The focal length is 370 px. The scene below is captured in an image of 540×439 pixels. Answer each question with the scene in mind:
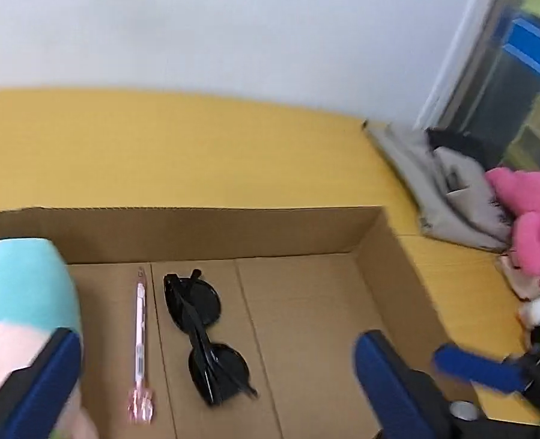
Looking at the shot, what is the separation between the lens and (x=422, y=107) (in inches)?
36.27

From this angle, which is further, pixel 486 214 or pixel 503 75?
pixel 503 75

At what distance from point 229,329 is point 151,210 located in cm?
14.0

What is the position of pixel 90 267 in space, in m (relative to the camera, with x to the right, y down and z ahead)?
(-0.185, 0.050, 0.348)

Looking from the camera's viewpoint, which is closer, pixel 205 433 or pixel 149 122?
pixel 205 433

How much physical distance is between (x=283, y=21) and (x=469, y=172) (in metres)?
0.487

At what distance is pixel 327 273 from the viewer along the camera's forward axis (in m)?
0.451

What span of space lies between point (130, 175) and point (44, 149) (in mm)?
147

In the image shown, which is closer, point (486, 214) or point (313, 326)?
point (313, 326)

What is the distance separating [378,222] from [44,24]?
2.141 ft

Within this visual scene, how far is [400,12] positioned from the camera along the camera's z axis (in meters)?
0.706

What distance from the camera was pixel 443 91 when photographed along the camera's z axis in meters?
0.888

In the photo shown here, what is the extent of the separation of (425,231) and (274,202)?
26.9 centimetres

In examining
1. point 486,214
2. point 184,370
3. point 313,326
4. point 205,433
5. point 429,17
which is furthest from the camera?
point 429,17

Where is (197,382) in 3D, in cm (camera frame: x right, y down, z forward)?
(-6.0, 14.3, 29.5)

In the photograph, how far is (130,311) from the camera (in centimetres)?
33.1

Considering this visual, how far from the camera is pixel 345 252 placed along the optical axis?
48.8cm

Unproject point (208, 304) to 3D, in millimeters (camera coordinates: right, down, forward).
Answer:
(-61, 86, 362)

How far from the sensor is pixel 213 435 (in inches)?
10.75

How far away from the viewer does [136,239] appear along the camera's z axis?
1.144 ft

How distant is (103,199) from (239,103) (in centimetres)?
40.6

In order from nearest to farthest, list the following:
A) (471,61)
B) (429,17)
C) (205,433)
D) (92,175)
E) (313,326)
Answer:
(205,433), (313,326), (92,175), (429,17), (471,61)

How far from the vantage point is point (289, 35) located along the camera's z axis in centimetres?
69.1
